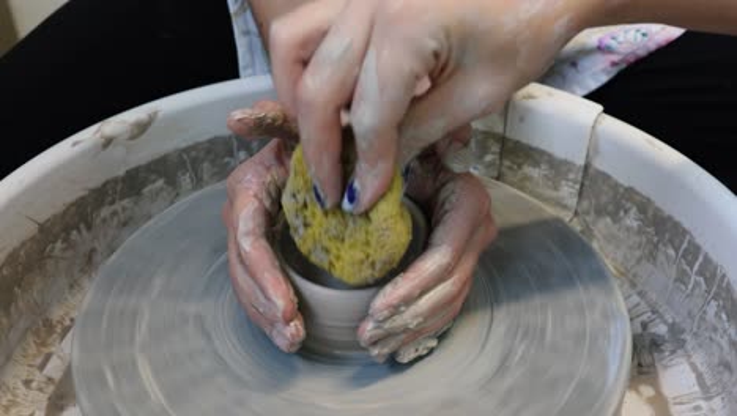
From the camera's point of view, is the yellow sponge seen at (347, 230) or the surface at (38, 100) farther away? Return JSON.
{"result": "surface at (38, 100)"}
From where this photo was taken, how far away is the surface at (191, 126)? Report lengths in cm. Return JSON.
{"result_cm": 85.3}
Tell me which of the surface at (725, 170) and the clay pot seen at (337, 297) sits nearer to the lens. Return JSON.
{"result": "clay pot seen at (337, 297)"}
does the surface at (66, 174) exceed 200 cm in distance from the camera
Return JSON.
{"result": false}
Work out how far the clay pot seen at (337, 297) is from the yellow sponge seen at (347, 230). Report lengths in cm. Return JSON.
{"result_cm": 3.9}
